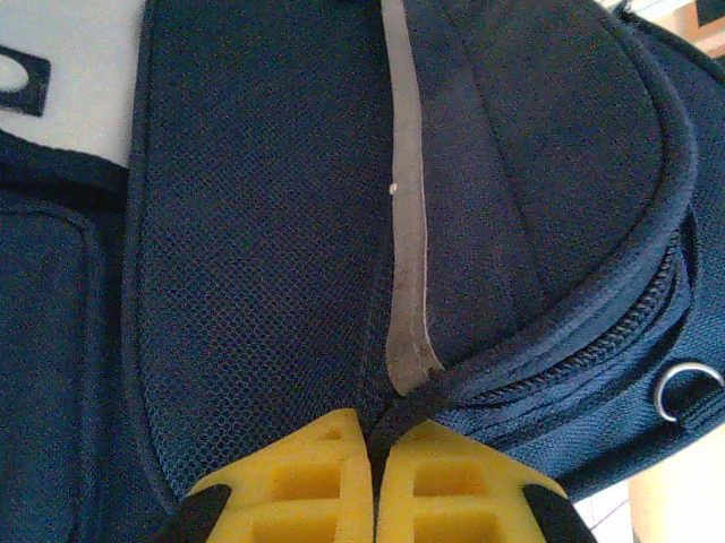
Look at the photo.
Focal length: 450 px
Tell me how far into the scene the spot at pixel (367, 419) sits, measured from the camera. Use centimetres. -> About 9.0 centimetres.
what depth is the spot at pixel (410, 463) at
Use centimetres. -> About 7.0 centimetres.
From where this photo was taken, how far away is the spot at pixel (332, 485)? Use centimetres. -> About 7.1 centimetres.
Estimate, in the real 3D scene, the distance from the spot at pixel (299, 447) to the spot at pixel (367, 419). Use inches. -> About 0.7 inches.
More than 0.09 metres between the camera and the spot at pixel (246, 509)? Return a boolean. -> False
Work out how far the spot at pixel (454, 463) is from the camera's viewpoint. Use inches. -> About 2.8 inches.
